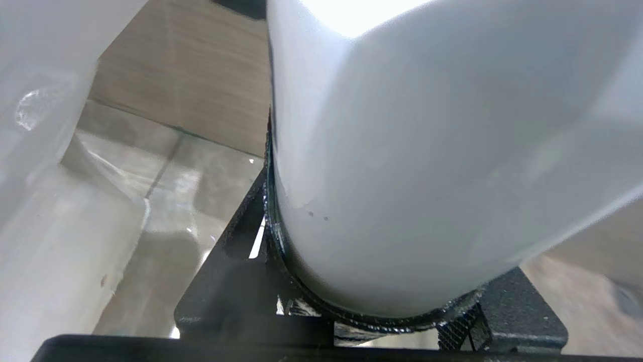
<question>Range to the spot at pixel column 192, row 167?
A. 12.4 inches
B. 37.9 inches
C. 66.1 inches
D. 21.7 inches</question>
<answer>D.</answer>
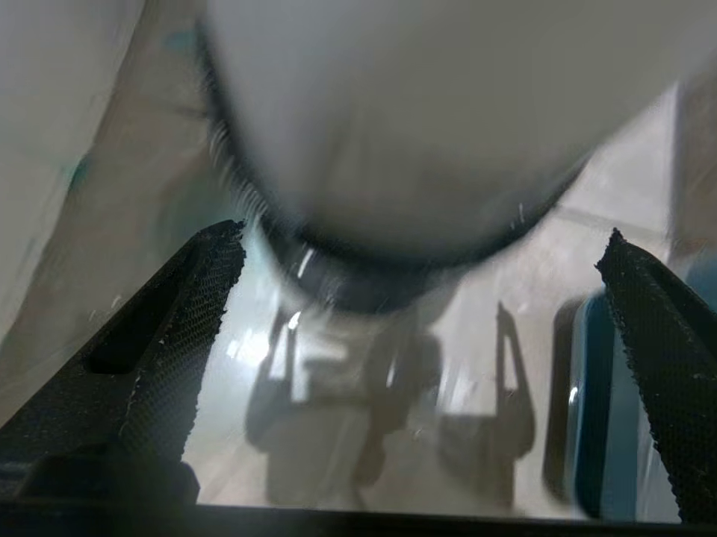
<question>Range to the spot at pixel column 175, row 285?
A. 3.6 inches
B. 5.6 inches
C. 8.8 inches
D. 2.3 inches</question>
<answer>A.</answer>
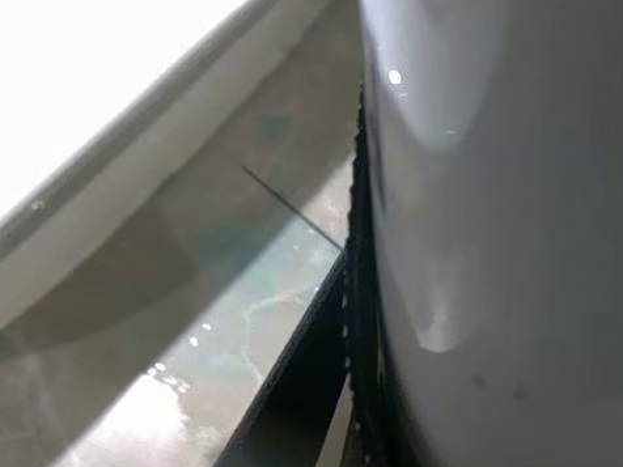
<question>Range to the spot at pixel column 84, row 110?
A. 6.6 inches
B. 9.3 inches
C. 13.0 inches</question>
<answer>B.</answer>
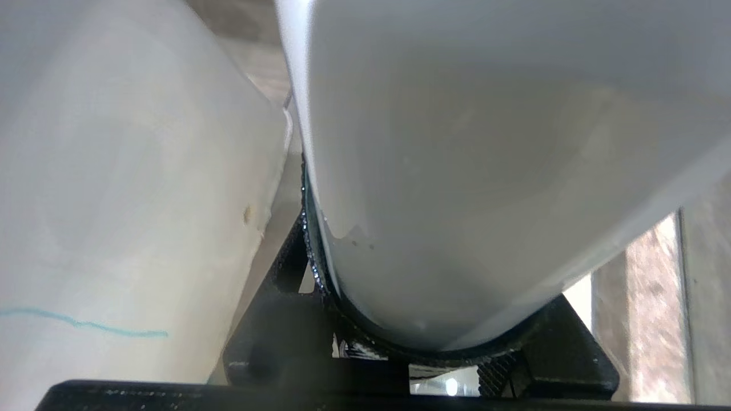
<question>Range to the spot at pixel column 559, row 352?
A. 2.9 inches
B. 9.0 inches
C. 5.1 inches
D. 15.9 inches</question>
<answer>A.</answer>
